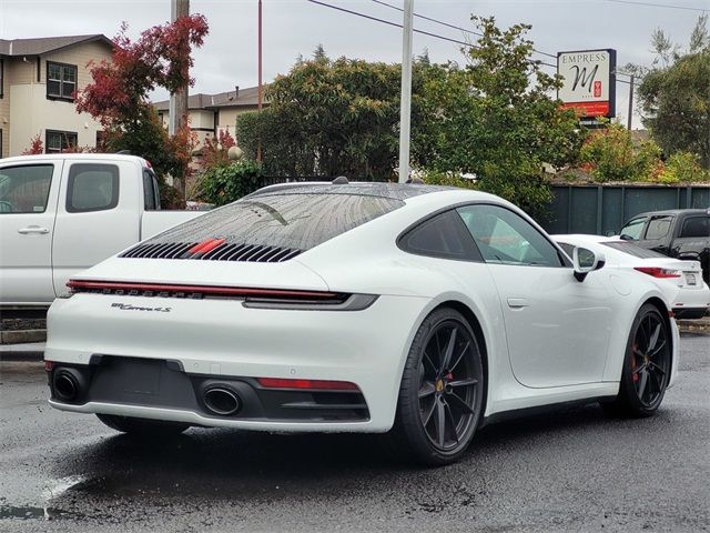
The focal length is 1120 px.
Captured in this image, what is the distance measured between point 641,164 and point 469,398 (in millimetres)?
25950

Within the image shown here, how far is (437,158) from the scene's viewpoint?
24375 mm

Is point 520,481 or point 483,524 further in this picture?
point 520,481

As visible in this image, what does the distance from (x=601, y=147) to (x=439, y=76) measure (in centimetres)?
742

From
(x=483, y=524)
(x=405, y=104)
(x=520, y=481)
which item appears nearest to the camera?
(x=483, y=524)

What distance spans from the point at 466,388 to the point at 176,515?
5.63ft

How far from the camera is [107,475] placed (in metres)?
5.15

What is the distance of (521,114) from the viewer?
77.8 feet

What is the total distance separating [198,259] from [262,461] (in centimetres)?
107

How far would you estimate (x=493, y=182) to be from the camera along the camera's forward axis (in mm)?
23578

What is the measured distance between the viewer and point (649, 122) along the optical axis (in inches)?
1748

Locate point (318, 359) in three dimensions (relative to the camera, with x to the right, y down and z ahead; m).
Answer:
(-0.16, 0.40, 4.82)

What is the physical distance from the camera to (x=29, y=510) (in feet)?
14.9

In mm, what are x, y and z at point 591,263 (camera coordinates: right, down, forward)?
(1400, -16, 6617)

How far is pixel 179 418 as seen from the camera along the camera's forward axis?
4.93 metres

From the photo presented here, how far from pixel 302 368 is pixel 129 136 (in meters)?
13.5

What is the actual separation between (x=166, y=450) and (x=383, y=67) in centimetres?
4225

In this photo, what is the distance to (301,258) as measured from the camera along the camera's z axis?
5.06m

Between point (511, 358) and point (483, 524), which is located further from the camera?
point (511, 358)

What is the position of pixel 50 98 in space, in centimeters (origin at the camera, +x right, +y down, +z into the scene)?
(-1275, -704, 4688)

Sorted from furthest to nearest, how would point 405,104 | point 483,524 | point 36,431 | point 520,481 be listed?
point 405,104 > point 36,431 > point 520,481 > point 483,524

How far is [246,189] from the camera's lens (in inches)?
1021

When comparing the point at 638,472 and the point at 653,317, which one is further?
the point at 653,317
